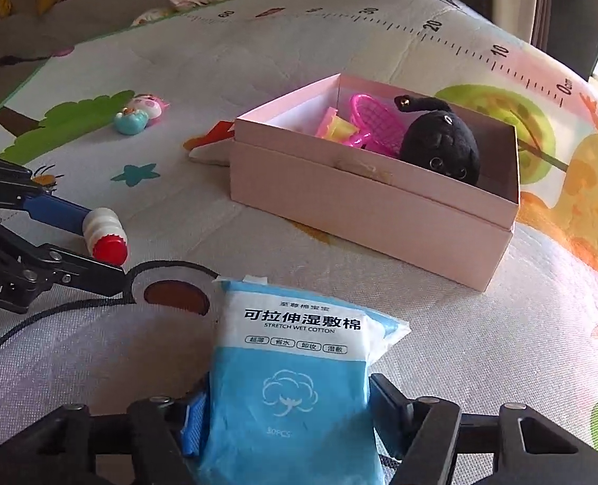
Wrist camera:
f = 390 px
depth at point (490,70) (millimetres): 433
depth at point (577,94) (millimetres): 411
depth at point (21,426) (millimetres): 137
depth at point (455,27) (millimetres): 471
